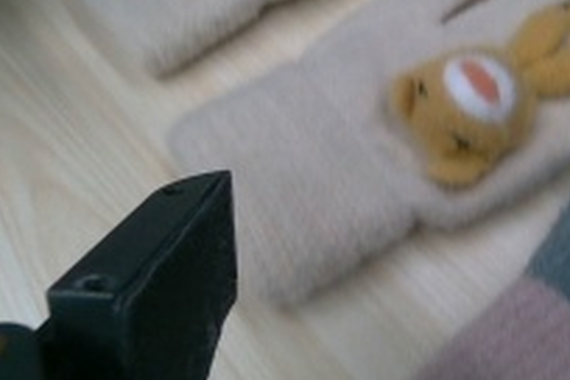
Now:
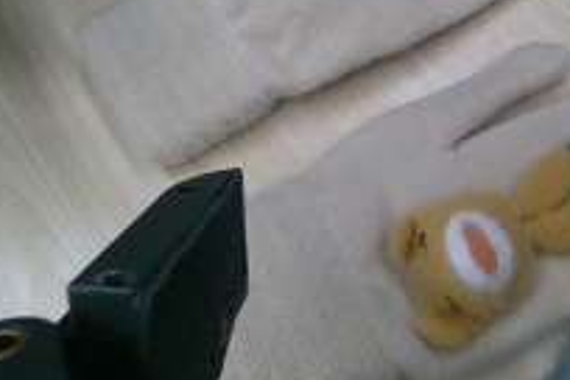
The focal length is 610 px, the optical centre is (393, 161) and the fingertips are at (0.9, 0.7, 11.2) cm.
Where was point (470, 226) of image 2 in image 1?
[468, 63]
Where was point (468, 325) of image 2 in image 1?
[477, 163]
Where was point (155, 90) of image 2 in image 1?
out of view
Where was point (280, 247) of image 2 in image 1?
[281, 117]
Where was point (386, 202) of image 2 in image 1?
[382, 70]
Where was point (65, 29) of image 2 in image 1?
out of view
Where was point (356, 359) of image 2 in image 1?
[368, 203]
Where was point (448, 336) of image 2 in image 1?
[458, 174]
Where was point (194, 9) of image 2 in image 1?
out of view
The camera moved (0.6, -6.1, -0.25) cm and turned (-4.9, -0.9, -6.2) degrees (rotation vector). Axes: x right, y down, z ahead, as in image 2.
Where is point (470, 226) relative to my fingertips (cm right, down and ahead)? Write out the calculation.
In image 1: (468, 63)
Lens distortion: small
With the camera's turn undone = (468, 63) rotated by (4.9, 0.9, 6.2) degrees = (492, 18)
Shift in y = 18 - 226 = -208 px
Pixels from centre = 18 - 161 = -143 px
Depth = (focal length * move down - pixels from centre * move ahead) / shift = (610 * (-6.1) - (-143) * (-0.25)) / (-208) = (-3721 - 35.75) / (-208) = -3756.75 / (-208) = 18.1 cm
Right of the camera = (x - centre x) * depth / focal length = (470 - 393) * 18.1 / 610 = 2.3 cm
Down from the camera = (y - centre y) * depth / focal length = (226 - 161) * 18.1 / 610 = 1.9 cm
Offset = (right, down, depth) - fingertips = (2.3, 1.9, 18.1) - (0.9, 0.7, 11.2) = (1.4, 1.2, 6.9) cm
Is that point where the fingertips would close? no
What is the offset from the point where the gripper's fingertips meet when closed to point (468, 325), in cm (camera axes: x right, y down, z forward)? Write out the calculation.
In image 1: (477, 163)
Lens distortion: small
With the camera's turn undone = (477, 163) rotated by (4.9, 0.9, 6.2) degrees = (489, 120)
Shift in y = 120 - 325 = -205 px
Pixels from centre = 120 - 161 = -41 px
Depth = (focal length * move down - pixels from centre * move ahead) / shift = (610 * (-6.1) - (-41) * (-0.25)) / (-205) = (-3721 - 10.25) / (-205) = -3731.25 / (-205) = 18.2 cm
Right of the camera = (x - centre x) * depth / focal length = (468 - 393) * 18.2 / 610 = 2.2 cm
Down from the camera = (y - centre y) * depth / focal length = (325 - 161) * 18.2 / 610 = 4.9 cm
Offset = (right, down, depth) - fingertips = (2.2, 4.9, 18.2) - (0.9, 0.7, 11.2) = (1.3, 4.2, 7.0) cm
Is that point where the fingertips would close? no
